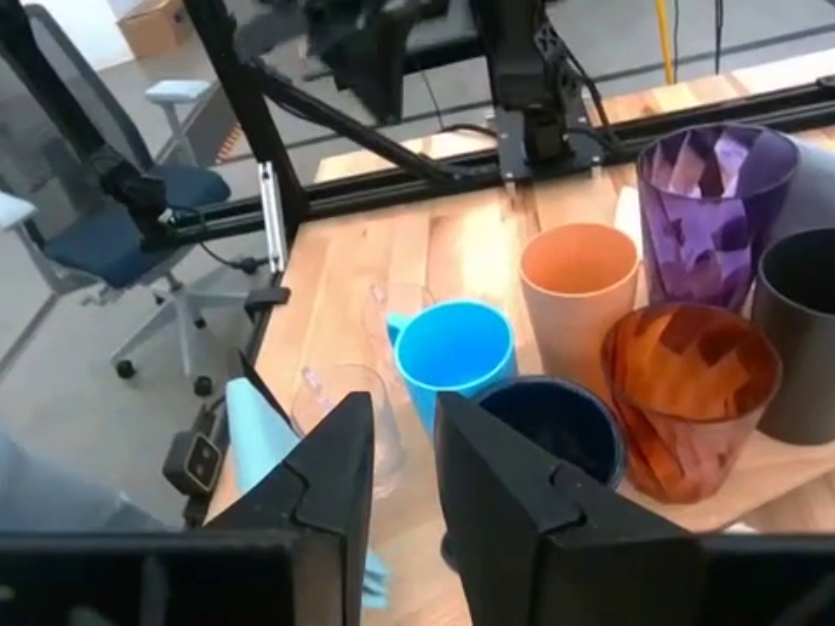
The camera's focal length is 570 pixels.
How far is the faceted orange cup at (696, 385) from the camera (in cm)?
34.3
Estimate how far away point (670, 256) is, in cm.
38.1
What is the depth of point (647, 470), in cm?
34.8
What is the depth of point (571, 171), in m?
0.721
